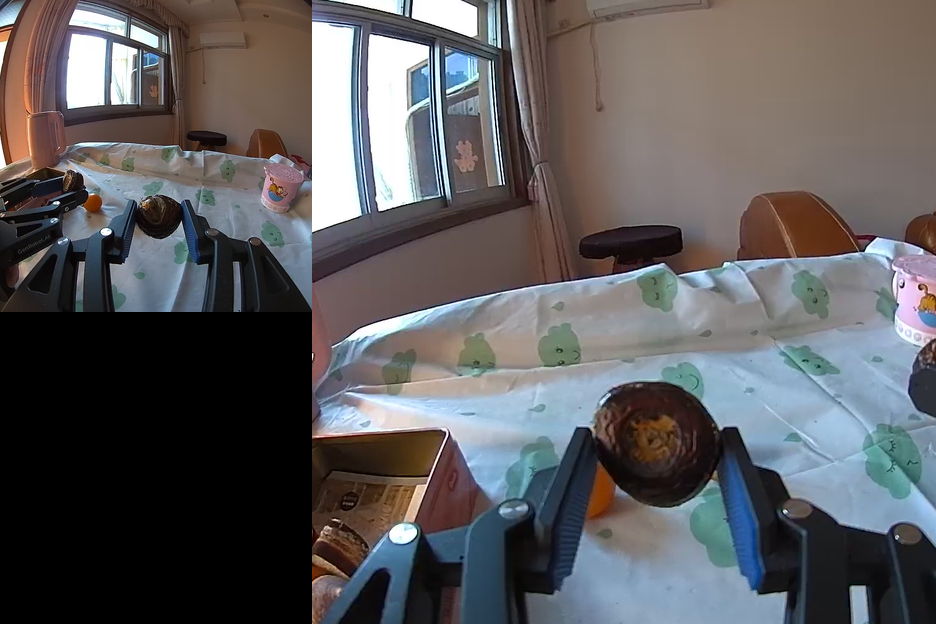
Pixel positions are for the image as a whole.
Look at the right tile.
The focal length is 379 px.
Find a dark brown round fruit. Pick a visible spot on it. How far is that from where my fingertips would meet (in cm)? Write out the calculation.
Where the fingertips would meet: pixel (654, 440), depth ≈ 13.1 cm
Dark brown round fruit: pixel (654, 463), depth ≈ 10.4 cm
Ahead = object depth - fingertip depth = 10.4 - 13.1 = -2.7 cm
Right of the fingertips ≈ 0.0 cm
Down from the fingertips ≈ 0.0 cm
Straight-line distance = √(ahead² + right² + down²) = √((-2.7)² + 0.0² + 0.0²) = 2.7 cm
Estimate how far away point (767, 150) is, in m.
2.13
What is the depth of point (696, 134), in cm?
216.4
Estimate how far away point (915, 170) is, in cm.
197.3
